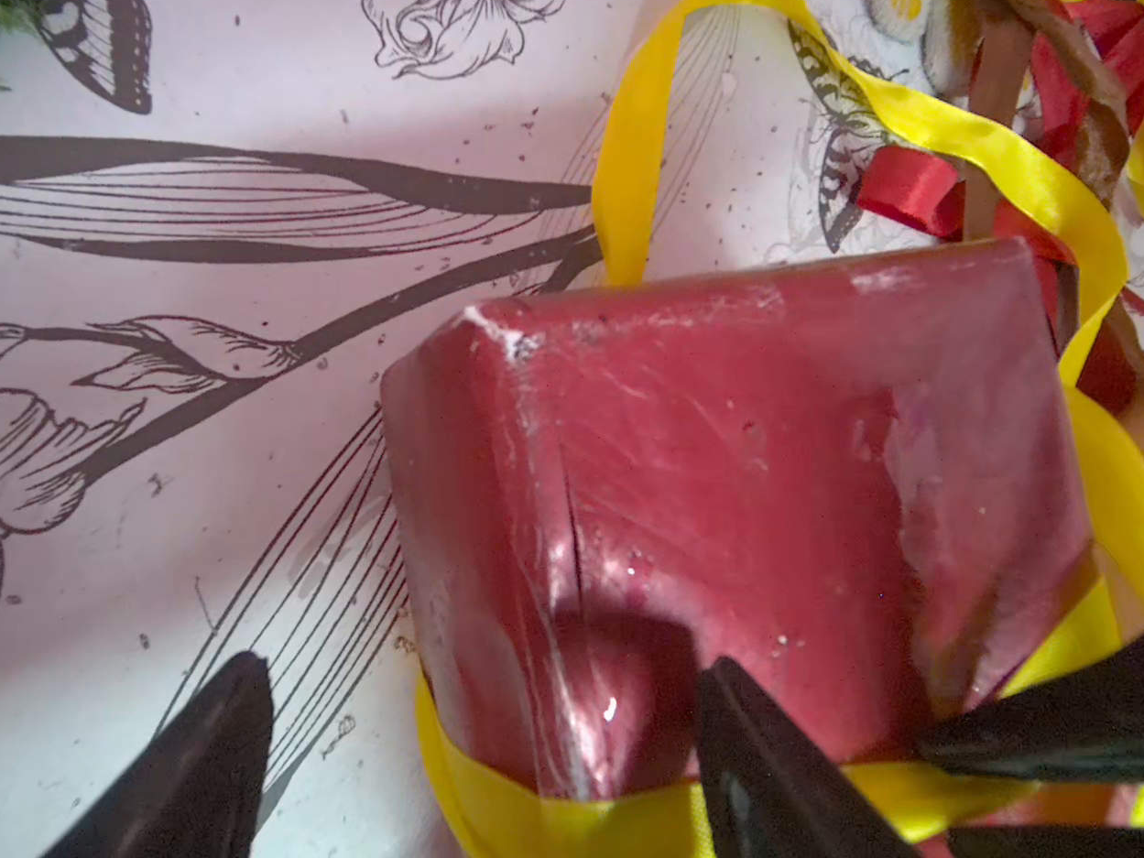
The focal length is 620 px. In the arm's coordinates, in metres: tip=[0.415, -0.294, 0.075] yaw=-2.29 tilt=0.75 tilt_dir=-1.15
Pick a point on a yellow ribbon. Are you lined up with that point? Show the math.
Yellow ribbon: at (570, 831)
Spot straight below the gripper: (488, 690)
Offset right in the picture ≈ 0.008 m
Offset up in the picture ≈ -0.015 m
Picture right, in the arm's axes = (cos(yaw), sin(yaw)) = (cos(-2.29), sin(-2.29)) = (-0.659, -0.752)
Picture up, in the arm's axes = (-sin(yaw), cos(yaw)) = (0.752, -0.659)
Move = offset right · picture right + offset up · picture up = 0.008 · (-0.659, -0.752) + (-0.015) · (0.752, -0.659) = (-0.017, 0.004) m
Target = tip + move = (0.415, -0.294) + (-0.017, 0.004) = (0.398, -0.290) m
Length of the move = √((-0.017)² + 0.004²) = 0.017 m
Lined up (within 0.02 m)? 0.017 < 0.02, so yes
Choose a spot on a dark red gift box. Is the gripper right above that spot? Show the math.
Dark red gift box: at (779, 468)
Spot straight below the gripper: (488, 690)
Offset right in the picture ≈ 0.045 m
Offset up in the picture ≈ 0.031 m
Picture right, in the arm's axes = (cos(yaw), sin(yaw)) = (cos(-2.29), sin(-2.29)) = (-0.659, -0.752)
Picture up, in the arm's axes = (-sin(yaw), cos(yaw)) = (0.752, -0.659)
Move = offset right · picture right + offset up · picture up = 0.045 · (-0.659, -0.752) + 0.031 · (0.752, -0.659) = (-0.006, -0.054) m
Target = tip + move = (0.415, -0.294) + (-0.006, -0.054) = (0.409, -0.348) m
Length of the move = √((-0.006)² + (-0.054)²) = 0.054 m
Lined up (within 0.02 m)? 0.054 ≥ 0.02, so no
